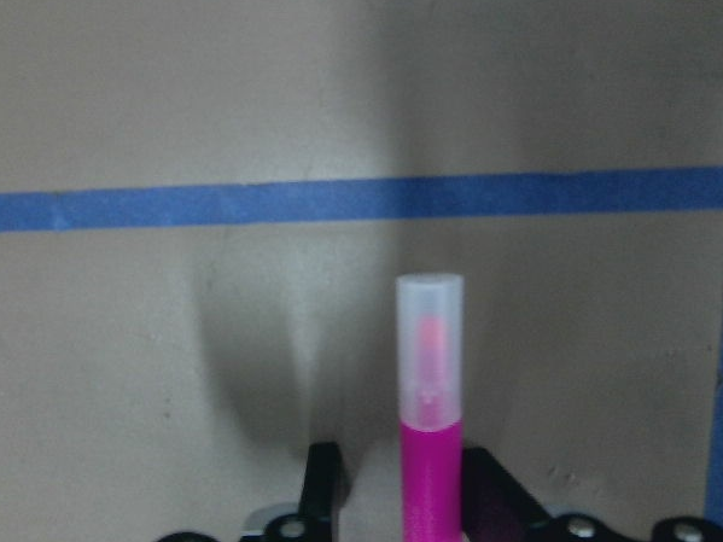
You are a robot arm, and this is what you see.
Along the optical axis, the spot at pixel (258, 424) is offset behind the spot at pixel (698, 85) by 2.3 centimetres.
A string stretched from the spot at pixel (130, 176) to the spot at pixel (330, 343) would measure 6.6 centimetres.
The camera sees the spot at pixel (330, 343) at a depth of 14.7 centimetres.
